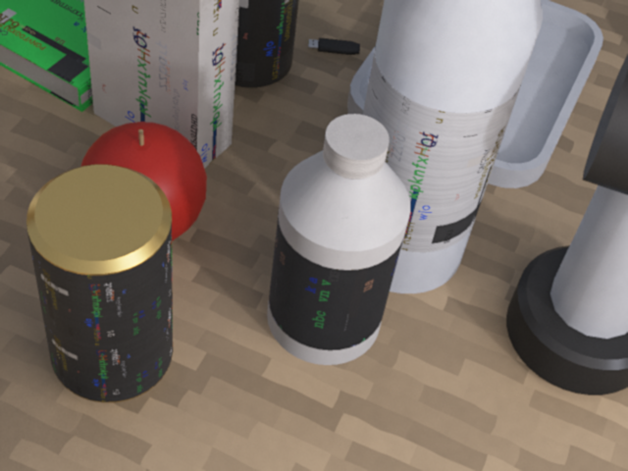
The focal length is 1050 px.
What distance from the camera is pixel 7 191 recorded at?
0.64 m

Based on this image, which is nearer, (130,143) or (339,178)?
(339,178)

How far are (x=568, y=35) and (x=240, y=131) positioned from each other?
0.27 meters

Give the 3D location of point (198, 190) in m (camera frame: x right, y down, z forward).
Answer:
(-0.066, -0.025, 0.597)

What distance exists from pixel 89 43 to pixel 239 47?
0.325 ft

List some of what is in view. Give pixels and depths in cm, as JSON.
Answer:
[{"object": "bottle", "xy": [337, 244], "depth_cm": 50.5}]

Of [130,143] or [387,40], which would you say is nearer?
[387,40]

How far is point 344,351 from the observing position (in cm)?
57.8

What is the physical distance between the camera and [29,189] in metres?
0.64

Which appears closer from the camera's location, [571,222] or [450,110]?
[450,110]

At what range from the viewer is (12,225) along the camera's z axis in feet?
2.05

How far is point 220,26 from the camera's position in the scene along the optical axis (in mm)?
590

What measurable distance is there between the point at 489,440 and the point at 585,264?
0.356 feet

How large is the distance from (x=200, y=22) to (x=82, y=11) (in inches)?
7.26

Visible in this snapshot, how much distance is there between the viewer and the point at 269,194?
2.168ft

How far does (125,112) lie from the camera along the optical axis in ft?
2.19

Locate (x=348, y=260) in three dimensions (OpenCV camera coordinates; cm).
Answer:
(1.7, 1.2, 51.1)

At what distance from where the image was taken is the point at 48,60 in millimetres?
687
